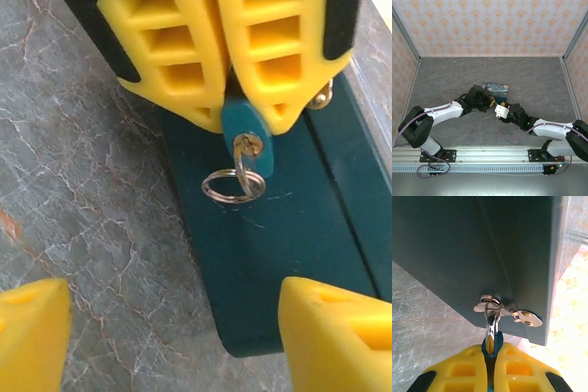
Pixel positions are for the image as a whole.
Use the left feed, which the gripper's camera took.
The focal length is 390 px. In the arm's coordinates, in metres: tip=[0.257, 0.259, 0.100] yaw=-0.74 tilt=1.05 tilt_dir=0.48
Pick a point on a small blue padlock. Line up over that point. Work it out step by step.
Small blue padlock: pixel (247, 128)
Where the gripper would land: (66, 323)
Error right in the picture ≈ 0.010 m
Error up in the picture ≈ 0.041 m
Picture right, in the arm's axes = (cos(yaw), sin(yaw)) = (cos(-0.74), sin(-0.74)) = (0.738, -0.674)
Picture up, in the arm's axes = (-sin(yaw), cos(yaw)) = (0.674, 0.738)
Move = error right * picture right + error up * picture up = 0.010 * (0.738, -0.674) + 0.041 * (0.674, 0.738) = (0.035, 0.024) m
Target = tip + move = (0.257, 0.259) + (0.035, 0.024) = (0.292, 0.283) m
Distance to move = sqrt(0.035^2 + 0.024^2) = 0.042 m
Lined up to begin with (within 0.02 m)? 0.042 >= 0.02, so no
